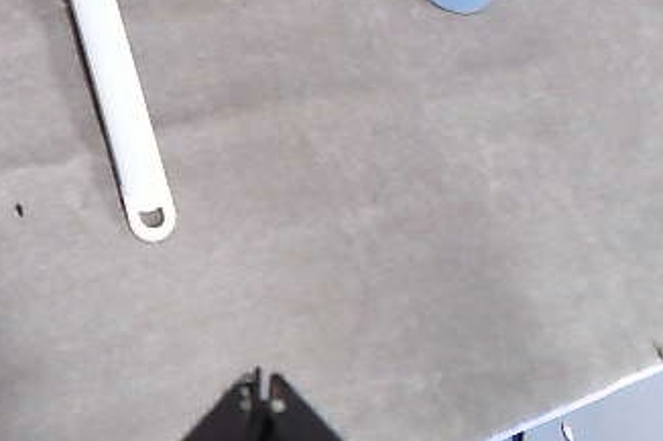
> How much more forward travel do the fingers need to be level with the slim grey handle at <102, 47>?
About 276 mm.
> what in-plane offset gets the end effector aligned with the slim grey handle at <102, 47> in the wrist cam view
Left by 67 mm, then up by 3 mm.
